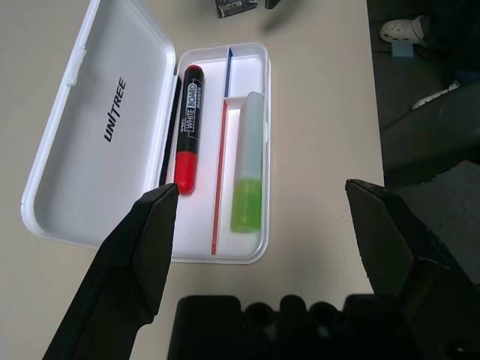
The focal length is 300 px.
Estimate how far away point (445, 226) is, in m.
0.842
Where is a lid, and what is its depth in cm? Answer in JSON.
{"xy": [99, 159], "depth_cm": 19.5}
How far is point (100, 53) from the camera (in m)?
0.204
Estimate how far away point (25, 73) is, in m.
0.318
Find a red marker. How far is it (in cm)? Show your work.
Location: (190, 112)
Edges: (179, 129), (199, 130)
Size in the image = √((199 − 179)² + (130 − 129)²) = 20 px
True size ≈ 1.6 cm
Distance = focal length × true size ÷ size in the image = 300 × 1.6 ÷ 20 = 24.0 cm
